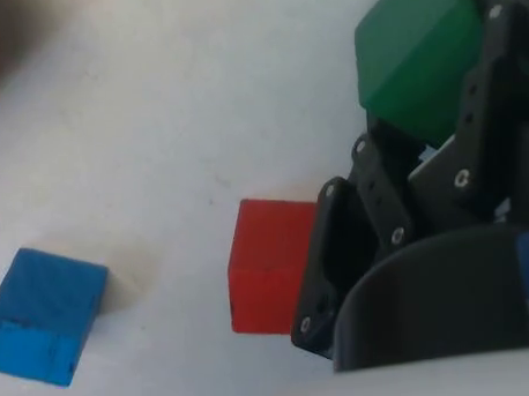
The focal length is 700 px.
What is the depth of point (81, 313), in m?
0.38
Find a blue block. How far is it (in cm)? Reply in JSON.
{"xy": [43, 308], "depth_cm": 37.3}
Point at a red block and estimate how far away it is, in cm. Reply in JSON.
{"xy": [267, 266], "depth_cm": 33.5}
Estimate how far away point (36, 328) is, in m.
0.36
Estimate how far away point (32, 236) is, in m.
0.39
